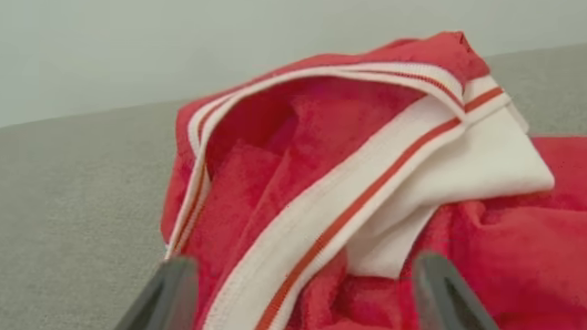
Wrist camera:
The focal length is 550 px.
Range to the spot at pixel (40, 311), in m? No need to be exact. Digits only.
0.29

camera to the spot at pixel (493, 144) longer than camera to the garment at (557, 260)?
yes

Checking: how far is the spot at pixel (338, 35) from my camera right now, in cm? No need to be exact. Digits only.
63

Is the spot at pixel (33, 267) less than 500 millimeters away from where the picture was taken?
yes

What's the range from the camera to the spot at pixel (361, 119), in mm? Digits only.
196

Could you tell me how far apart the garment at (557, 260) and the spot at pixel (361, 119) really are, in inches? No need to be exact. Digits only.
3

